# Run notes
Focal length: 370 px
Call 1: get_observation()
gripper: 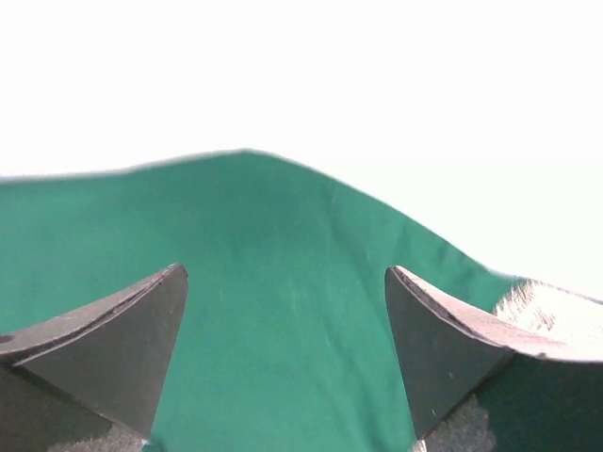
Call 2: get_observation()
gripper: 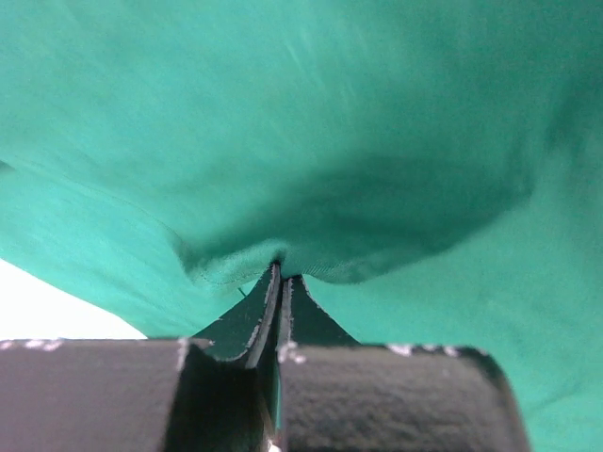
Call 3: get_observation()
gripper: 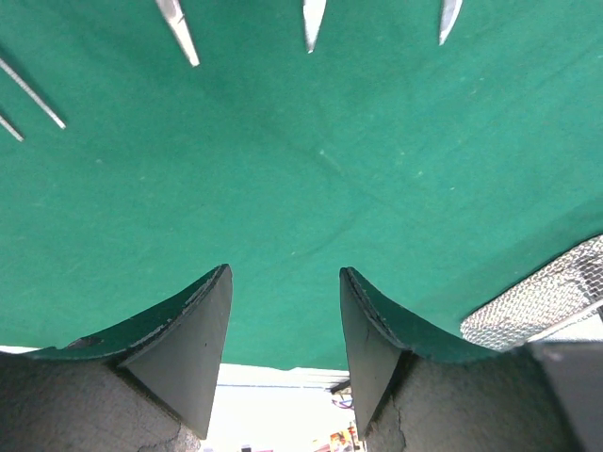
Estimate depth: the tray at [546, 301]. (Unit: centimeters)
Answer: Roughly 43.0 centimetres
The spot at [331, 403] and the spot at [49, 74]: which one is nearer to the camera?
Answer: The spot at [49, 74]
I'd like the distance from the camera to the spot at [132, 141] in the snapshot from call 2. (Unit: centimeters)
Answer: Roughly 18.0 centimetres
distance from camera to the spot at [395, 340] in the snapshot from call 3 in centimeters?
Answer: Roughly 7.5 centimetres
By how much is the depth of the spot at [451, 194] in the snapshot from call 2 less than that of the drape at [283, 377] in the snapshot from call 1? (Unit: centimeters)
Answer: 17.7 centimetres
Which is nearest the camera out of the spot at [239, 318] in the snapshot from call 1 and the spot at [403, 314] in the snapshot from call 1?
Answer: The spot at [403, 314] in the snapshot from call 1
